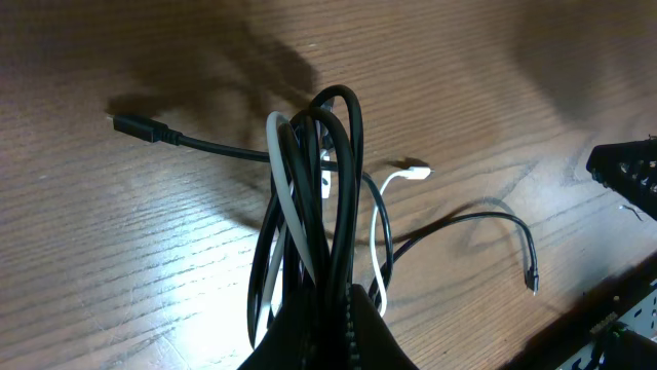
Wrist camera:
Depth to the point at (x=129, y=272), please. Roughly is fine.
The camera is 17 centimetres from the point at (x=129, y=272).
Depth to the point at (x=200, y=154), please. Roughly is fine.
The camera is 18 centimetres from the point at (x=200, y=154).
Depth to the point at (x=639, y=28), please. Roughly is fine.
The camera is 32 centimetres from the point at (x=639, y=28).
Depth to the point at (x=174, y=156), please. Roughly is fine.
The camera is 17 centimetres from the point at (x=174, y=156).
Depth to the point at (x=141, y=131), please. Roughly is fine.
The camera is 16 centimetres from the point at (x=141, y=131).
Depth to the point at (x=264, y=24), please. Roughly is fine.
The camera is 18 centimetres from the point at (x=264, y=24).
